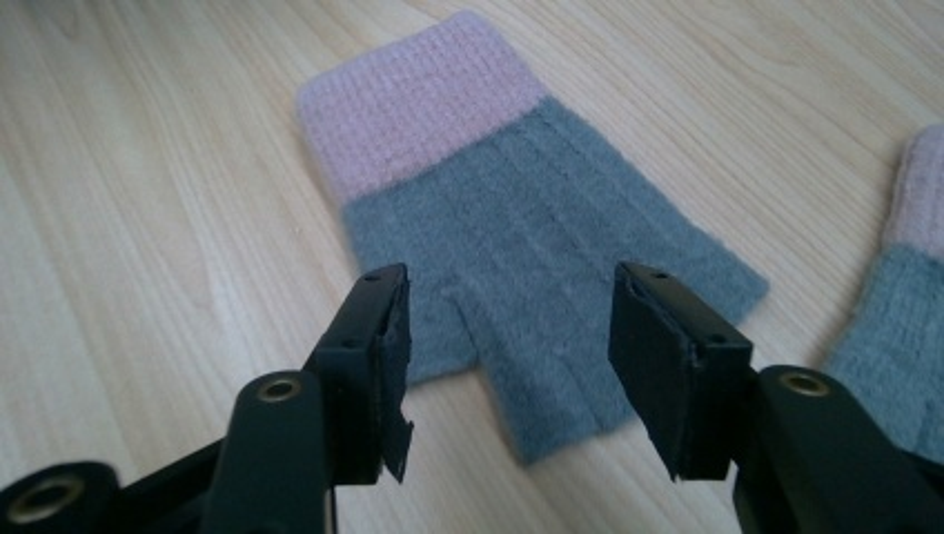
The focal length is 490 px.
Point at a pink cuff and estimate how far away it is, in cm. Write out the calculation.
Position in the image: (430, 92)
Endpoints: (311, 151), (515, 55)
Size in pixels = √((515 - 311)² + (151 - 55)²) = 225 px
Actual size ≈ 8.9 cm
Distance = focal length · actual size / size in pixels = 490 · 8.9 / 225 = 19.4 cm
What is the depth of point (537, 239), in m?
0.166
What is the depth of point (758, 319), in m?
0.156
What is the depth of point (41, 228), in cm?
17.3
